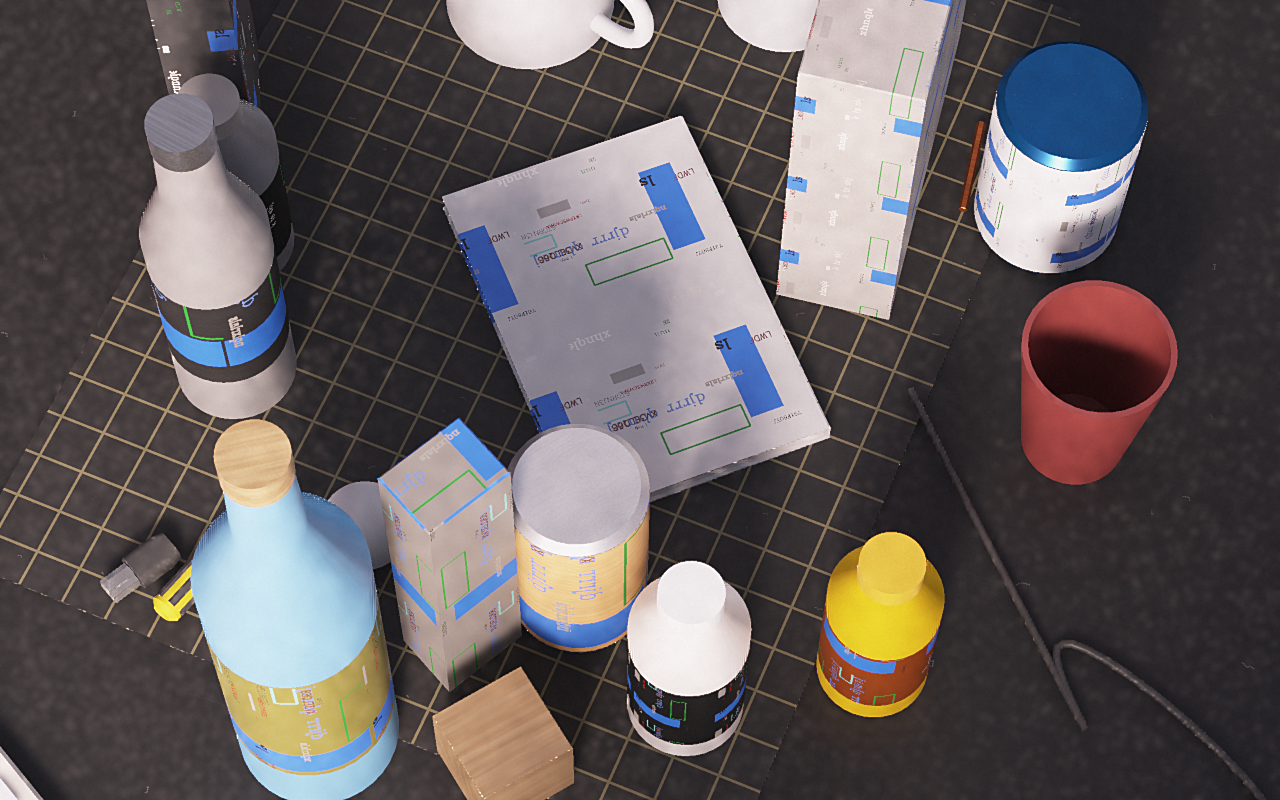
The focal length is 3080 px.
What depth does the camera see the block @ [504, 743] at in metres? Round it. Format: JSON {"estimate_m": 1.4}
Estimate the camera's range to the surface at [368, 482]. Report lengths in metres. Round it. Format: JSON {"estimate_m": 1.5}
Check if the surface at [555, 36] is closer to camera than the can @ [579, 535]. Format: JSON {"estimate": false}
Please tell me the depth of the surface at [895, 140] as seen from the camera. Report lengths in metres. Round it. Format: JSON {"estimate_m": 1.4}
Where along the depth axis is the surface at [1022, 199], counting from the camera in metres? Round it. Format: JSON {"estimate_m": 1.5}
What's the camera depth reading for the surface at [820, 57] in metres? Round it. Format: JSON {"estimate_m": 1.4}
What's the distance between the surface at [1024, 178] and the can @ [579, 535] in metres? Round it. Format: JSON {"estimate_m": 0.3}
